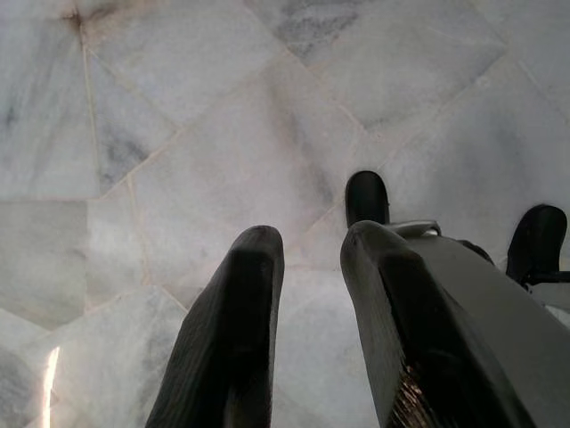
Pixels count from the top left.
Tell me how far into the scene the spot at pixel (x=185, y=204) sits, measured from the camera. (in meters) 0.670 meters from the camera.
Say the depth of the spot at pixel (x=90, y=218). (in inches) Close to 27.2 inches.
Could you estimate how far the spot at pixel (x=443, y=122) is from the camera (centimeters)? Estimated at 61.3 centimeters.
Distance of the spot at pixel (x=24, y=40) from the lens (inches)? I'd estimate 26.1 inches.
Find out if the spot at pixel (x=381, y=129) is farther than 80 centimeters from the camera Nope
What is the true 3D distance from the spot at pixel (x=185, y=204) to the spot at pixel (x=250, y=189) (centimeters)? It comes to 12.6 centimeters.
